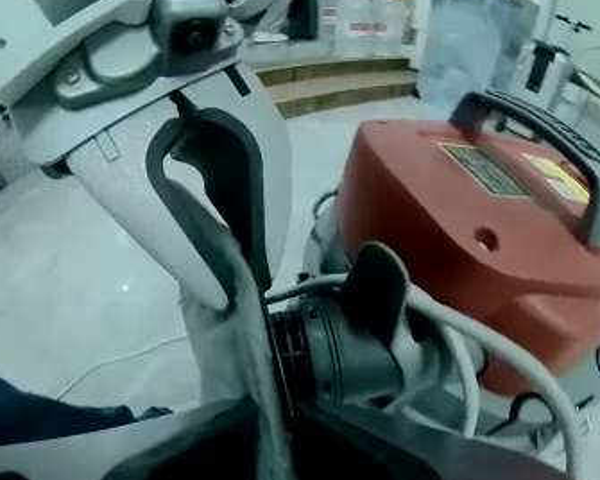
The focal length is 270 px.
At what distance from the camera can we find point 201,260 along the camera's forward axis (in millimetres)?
116

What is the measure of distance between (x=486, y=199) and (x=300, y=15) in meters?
2.845

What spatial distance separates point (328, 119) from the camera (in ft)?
4.723

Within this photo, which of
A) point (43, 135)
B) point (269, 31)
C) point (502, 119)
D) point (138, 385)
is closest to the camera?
point (43, 135)

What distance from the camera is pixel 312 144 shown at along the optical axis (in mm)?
1212

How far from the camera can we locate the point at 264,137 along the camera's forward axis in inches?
4.97

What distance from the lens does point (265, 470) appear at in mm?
82

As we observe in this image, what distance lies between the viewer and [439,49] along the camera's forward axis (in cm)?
150.1

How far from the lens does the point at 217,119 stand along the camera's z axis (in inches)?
4.59

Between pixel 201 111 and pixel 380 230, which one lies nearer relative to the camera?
pixel 201 111

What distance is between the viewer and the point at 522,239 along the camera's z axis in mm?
106

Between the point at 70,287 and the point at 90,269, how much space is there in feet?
0.255

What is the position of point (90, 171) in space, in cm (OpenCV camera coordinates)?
(-8.3, -2.9, 8.9)

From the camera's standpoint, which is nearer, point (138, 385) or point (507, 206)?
point (507, 206)

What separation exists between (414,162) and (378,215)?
3.7 cm

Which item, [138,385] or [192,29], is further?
[138,385]

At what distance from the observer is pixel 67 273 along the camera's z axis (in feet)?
2.107

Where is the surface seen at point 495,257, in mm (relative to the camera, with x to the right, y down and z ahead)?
(79, 5, 97)

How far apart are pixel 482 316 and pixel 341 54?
2.358 metres

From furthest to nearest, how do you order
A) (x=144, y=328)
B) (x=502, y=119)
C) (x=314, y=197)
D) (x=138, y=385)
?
(x=502, y=119) → (x=314, y=197) → (x=144, y=328) → (x=138, y=385)

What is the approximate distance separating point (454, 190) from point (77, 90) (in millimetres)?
169

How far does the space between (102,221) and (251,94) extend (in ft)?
3.135

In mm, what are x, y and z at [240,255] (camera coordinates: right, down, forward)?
(-30, 8, 136)
